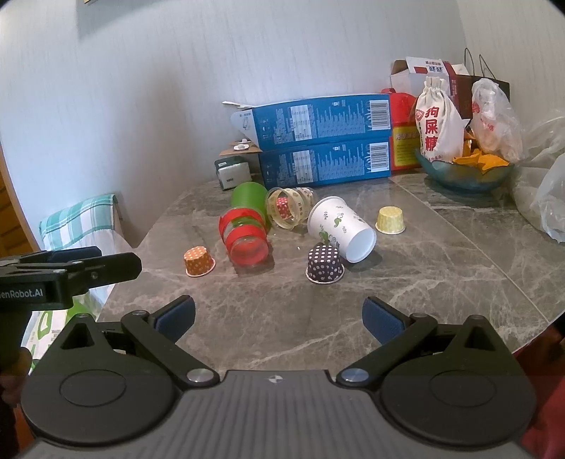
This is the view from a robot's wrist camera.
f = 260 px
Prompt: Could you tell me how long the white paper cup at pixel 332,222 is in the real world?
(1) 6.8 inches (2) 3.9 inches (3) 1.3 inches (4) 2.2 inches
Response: 2

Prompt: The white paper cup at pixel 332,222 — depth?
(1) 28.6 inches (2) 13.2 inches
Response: 2

